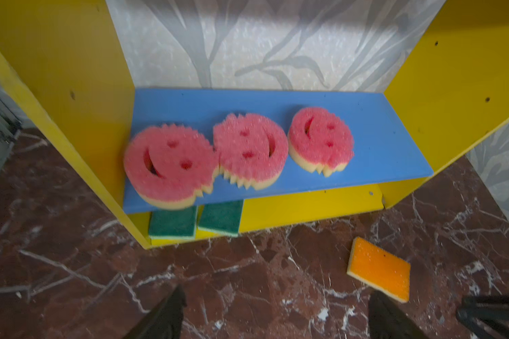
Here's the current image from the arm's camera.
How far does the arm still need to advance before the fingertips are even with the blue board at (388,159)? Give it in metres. 0.311 metres.
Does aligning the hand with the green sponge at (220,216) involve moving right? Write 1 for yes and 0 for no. 0
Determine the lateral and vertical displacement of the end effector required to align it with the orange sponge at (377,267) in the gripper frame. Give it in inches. Right: 7.8 inches, then down: 10.0 inches.
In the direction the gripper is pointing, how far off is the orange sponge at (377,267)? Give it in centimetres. 25.0 centimetres.
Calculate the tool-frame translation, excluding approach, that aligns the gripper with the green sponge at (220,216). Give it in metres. Left: 0.092 metres, then down: 0.157 metres.
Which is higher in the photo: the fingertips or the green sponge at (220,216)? The green sponge at (220,216).
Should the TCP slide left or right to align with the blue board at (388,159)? Right.
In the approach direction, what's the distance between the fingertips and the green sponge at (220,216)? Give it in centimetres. 27.1 centimetres.
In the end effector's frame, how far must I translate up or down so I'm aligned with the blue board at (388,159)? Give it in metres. Down: 0.072 metres.
